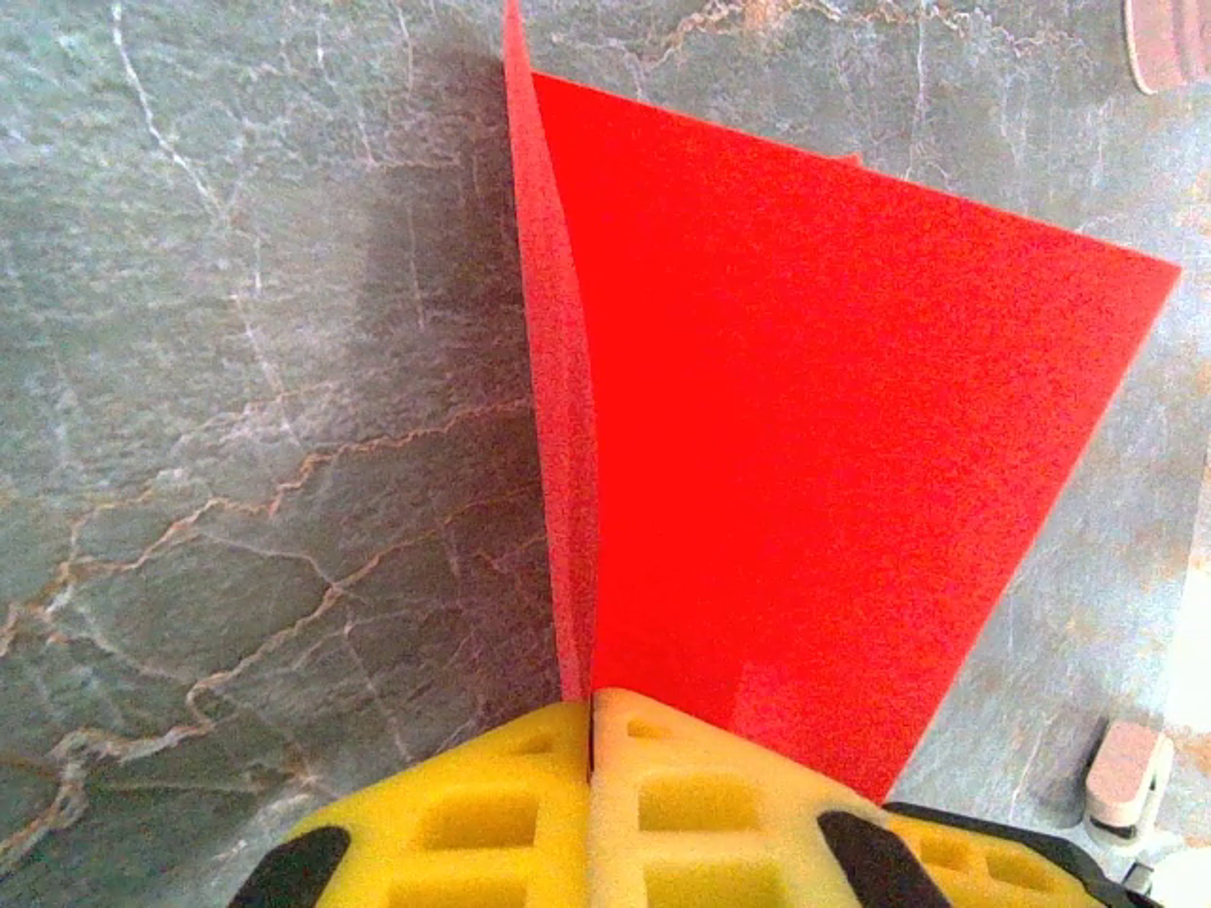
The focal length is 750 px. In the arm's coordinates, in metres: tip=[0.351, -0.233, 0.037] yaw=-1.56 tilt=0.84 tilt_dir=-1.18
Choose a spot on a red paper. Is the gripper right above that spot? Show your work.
Red paper: at (814, 434)
Where the gripper would land: (494, 674)
Offset right in the image ≈ 0.062 m
Offset up in the image ≈ 0.030 m
Image right, in the arm's axes = (cos(yaw), sin(yaw)) = (cos(-1.56), sin(-1.56)) = (0.011, -1.000)
Image up, in the arm's axes = (-sin(yaw), cos(yaw)) = (1.000, 0.011)
Move = offset right × image right + offset up × image up = 0.062 × (0.011, -1.000) + 0.030 × (1.000, 0.011) = (0.031, -0.062) m
New position = tip + move = (0.351, -0.233) + (0.031, -0.062) = (0.382, -0.295) m
Length of the move = √(0.031² + (-0.062)²) = 0.069 m
Lined up (within 0.02 m)? 0.069 ≥ 0.02, so no
